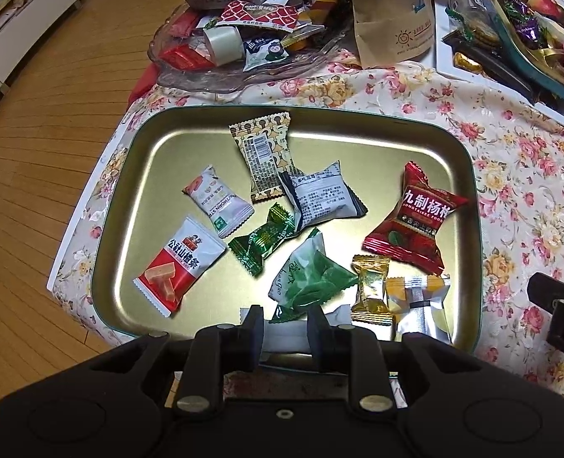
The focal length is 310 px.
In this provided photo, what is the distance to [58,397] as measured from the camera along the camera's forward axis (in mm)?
50

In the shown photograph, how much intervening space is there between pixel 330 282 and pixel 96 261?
0.188 m

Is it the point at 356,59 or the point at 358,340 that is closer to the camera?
the point at 358,340

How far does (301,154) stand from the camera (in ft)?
0.878

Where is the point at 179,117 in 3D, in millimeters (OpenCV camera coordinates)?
(-99, -108, 275)

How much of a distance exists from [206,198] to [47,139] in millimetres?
910

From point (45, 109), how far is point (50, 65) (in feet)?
1.262

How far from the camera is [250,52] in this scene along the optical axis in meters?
0.295

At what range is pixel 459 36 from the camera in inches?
11.23

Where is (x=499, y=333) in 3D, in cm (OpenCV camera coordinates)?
(17.8, 8.4, 19.7)

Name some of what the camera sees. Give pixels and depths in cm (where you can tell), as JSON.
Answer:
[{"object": "red-and-white hawthorn pack", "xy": [179, 264], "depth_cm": 23.5}, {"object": "green pack", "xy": [312, 277], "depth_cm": 20.8}, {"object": "red plum pack", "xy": [412, 219], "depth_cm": 21.1}, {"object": "white packet", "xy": [287, 337]}, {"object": "gold metal tray", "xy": [166, 144], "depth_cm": 28.7}]

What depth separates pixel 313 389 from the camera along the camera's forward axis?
201 mm

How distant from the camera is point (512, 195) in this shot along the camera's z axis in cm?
23.7

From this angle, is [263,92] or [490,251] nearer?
[490,251]

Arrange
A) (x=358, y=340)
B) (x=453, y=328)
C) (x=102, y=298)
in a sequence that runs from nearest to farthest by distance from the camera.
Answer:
1. (x=358, y=340)
2. (x=453, y=328)
3. (x=102, y=298)

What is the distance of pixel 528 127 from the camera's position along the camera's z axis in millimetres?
262

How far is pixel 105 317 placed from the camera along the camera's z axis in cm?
21.5

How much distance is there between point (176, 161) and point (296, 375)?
216 millimetres
